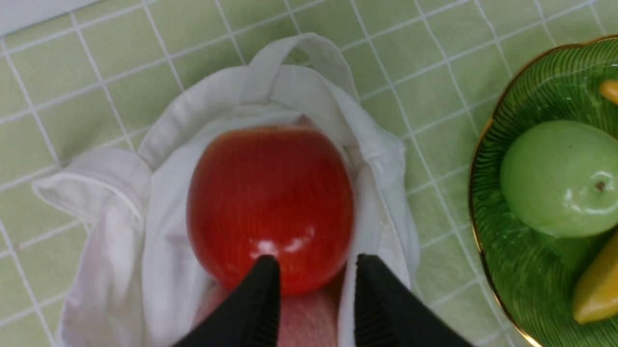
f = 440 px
<question>What's the range from the camera to the point at (145, 298) (cm)? Roughly is fine.</question>
<answer>about 22 cm</answer>
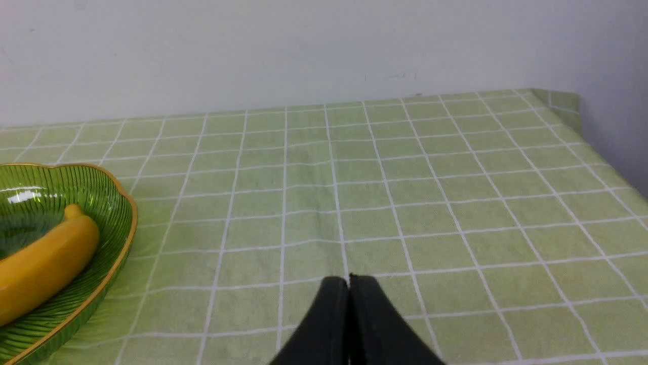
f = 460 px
<question>What's the range from the camera to the point at (321, 189) (cm)? Roughly is fine.</question>
<answer>about 44 cm</answer>
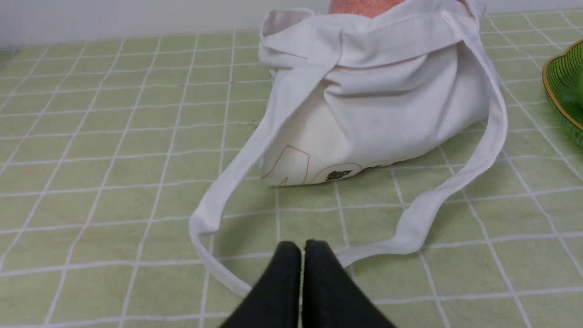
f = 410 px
<question>What's the range from the camera to the point at (116, 36) (cm)? Roughly is fine.</question>
<answer>about 53 cm</answer>
